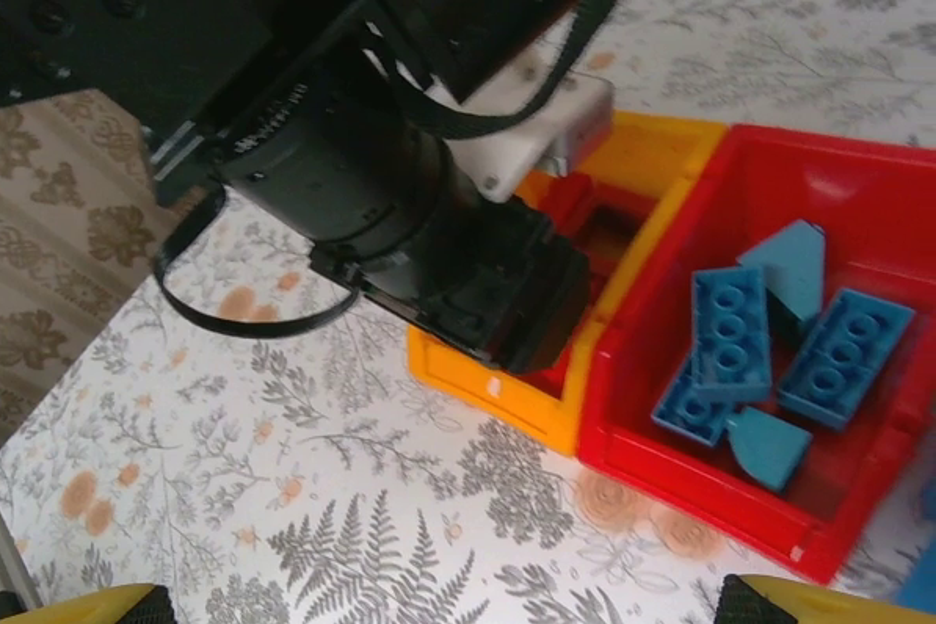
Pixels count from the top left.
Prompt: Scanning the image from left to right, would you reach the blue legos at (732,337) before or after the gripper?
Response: after

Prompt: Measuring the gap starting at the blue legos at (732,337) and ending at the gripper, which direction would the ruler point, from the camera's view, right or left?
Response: left

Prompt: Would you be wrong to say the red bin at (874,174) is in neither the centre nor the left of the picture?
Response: no

